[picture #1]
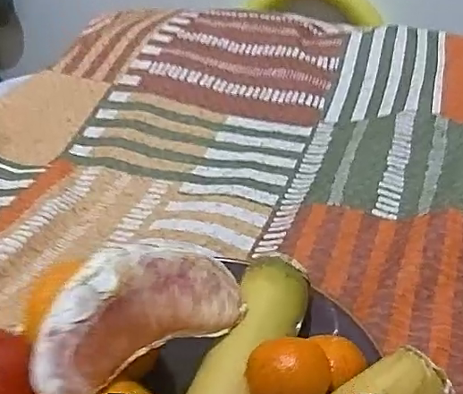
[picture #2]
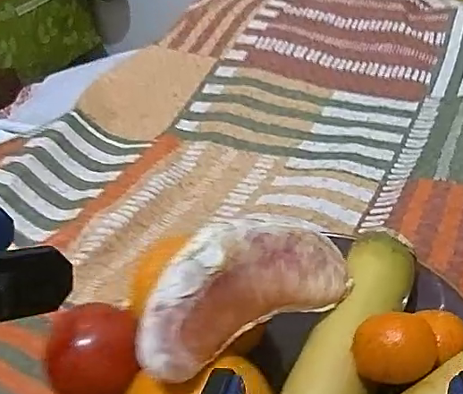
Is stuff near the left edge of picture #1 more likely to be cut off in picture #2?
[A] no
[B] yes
A
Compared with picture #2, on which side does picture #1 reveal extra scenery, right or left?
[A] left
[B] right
B
